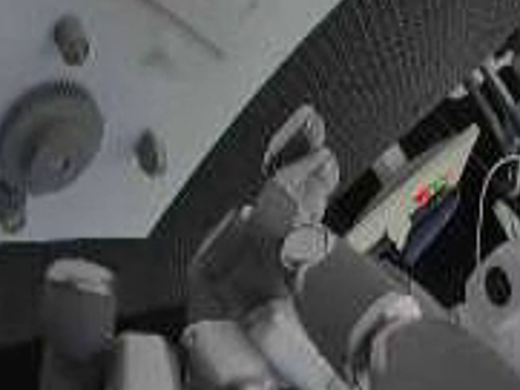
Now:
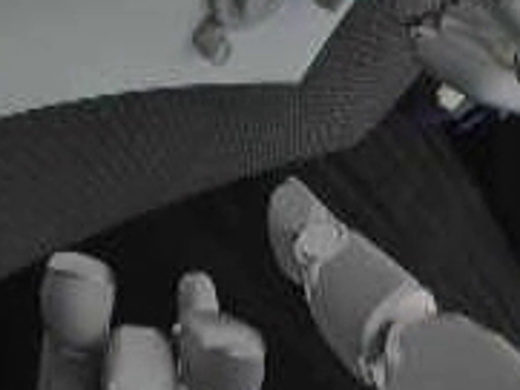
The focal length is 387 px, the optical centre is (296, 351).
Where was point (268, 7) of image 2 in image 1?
[63, 175]
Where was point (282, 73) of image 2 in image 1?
[121, 229]
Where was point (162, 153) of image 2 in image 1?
out of view
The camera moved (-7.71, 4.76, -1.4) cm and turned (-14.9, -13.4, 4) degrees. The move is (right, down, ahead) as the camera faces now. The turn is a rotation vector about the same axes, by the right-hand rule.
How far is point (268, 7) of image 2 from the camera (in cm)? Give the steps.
In image 1: (63, 175)
Lens distortion: too large to triangulate
Depth by eye ≈ 19.9 cm
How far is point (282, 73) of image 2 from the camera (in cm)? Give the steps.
In image 1: (121, 229)
Lens distortion: too large to triangulate
Depth by eye ≈ 32.5 cm
